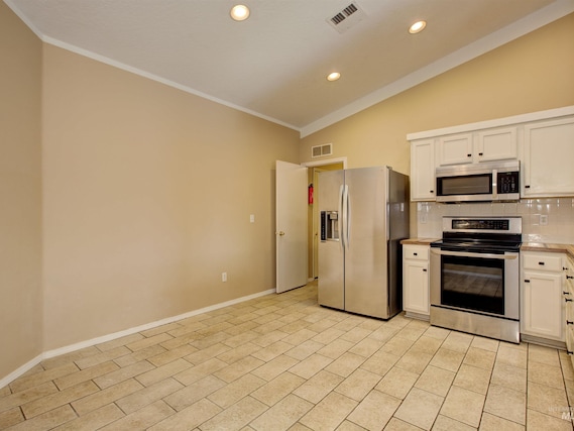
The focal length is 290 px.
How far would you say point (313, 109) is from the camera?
15.2 ft

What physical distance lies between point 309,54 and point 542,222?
10.2 feet

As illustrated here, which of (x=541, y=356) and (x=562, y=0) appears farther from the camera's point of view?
(x=562, y=0)

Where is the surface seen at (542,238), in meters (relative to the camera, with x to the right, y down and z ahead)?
(2.72, 0.25, 3.25)

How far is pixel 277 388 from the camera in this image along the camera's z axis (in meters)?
2.13

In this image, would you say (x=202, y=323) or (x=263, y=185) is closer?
(x=202, y=323)

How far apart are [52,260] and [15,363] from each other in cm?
83

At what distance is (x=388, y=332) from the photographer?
319 cm

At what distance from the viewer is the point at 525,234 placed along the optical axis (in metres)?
3.33

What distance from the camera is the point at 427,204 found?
3.95 metres

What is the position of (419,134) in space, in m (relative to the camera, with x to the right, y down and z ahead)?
(1.62, -1.00, 3.68)

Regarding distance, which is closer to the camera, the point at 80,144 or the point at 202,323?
the point at 80,144

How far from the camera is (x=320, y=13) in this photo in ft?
8.68

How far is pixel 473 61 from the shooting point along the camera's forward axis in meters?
3.67

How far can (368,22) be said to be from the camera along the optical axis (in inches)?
113

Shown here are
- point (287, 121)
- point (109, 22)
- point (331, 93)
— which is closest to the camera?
point (109, 22)

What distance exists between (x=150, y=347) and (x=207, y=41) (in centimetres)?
299

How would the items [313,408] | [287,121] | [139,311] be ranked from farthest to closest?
[287,121], [139,311], [313,408]

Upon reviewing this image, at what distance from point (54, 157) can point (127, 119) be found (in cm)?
79

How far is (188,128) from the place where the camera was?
355cm

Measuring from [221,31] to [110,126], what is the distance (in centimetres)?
144

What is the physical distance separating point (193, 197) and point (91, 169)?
1134mm

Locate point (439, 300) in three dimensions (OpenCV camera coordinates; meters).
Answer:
(1.68, 0.94, 3.31)
